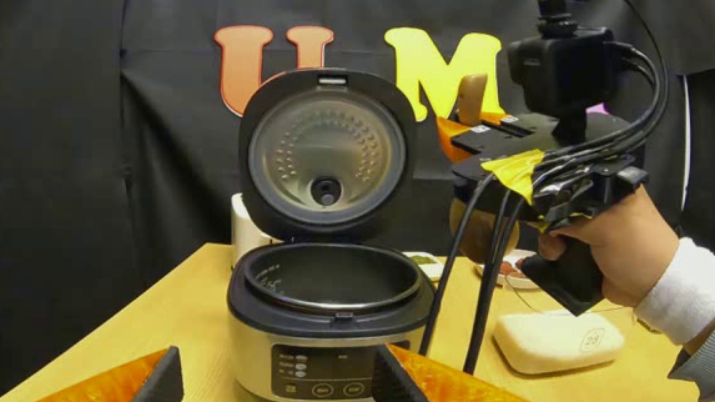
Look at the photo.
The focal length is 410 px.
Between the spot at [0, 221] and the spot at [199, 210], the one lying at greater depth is the spot at [199, 210].
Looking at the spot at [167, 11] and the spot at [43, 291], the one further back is the spot at [167, 11].
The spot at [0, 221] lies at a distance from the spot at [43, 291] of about 229 mm.
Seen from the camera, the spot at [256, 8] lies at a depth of 952 mm.
